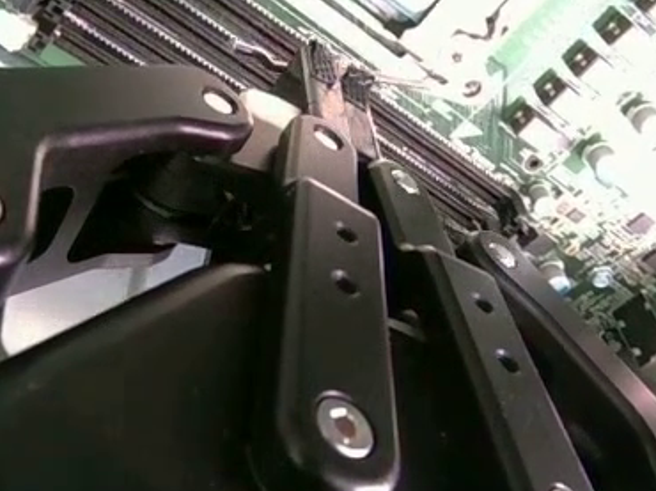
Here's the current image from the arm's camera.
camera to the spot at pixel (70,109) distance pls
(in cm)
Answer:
about 9.6 cm
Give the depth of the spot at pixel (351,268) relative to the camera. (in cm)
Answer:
about 9.7 cm
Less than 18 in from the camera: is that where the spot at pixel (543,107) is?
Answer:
yes
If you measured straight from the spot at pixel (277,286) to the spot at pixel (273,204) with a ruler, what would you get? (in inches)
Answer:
about 1.0 in
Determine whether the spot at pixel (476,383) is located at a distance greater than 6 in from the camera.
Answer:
no
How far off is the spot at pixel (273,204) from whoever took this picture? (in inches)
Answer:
about 4.4 in
